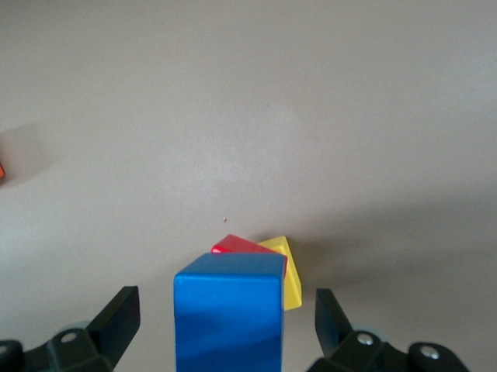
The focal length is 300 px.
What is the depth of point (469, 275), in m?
0.25
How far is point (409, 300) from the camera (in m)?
0.26
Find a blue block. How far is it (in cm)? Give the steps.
Position in the image: (228, 294)
Opposite edges: (175, 312), (283, 312)
Apparent span = 283 − 175 = 108 px
Real span ≈ 4.9 cm
Depth = focal length × real span ÷ apparent span = 300 × 4.9 ÷ 108 = 13.6 cm
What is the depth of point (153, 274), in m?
0.30
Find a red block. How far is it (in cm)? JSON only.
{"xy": [231, 244], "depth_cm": 21.0}
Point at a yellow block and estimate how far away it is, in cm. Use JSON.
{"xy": [278, 244], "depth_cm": 25.3}
